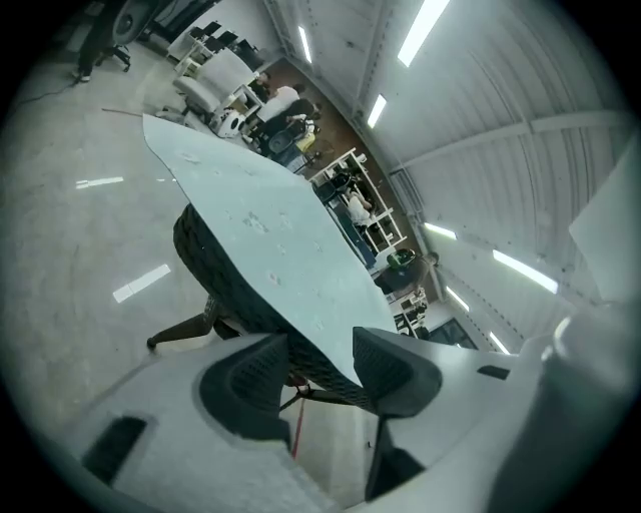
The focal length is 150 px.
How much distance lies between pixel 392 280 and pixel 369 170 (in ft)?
11.766

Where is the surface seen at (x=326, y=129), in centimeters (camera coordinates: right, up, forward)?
(17.9, 385.3, 385.7)

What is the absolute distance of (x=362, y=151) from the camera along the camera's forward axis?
4.046 meters

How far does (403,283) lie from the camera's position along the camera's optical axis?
222.8 cm

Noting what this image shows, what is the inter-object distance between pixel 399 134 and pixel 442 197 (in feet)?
5.743

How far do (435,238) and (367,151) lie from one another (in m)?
3.494

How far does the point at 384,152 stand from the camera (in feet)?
12.833

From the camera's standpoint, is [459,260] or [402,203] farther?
[402,203]

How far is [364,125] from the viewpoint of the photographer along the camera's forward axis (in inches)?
144.67

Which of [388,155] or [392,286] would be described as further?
[388,155]

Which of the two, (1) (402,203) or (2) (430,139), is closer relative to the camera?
(2) (430,139)

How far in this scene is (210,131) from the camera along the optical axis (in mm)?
1400

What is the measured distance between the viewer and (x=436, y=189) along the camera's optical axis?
2.803m

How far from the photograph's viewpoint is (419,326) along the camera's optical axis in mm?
2651

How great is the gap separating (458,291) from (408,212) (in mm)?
3022

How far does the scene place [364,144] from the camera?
13.022 ft

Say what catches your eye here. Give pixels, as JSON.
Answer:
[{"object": "counter", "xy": [270, 225]}]

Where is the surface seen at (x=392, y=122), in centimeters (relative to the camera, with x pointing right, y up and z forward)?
(162.9, 300.5, 257.8)
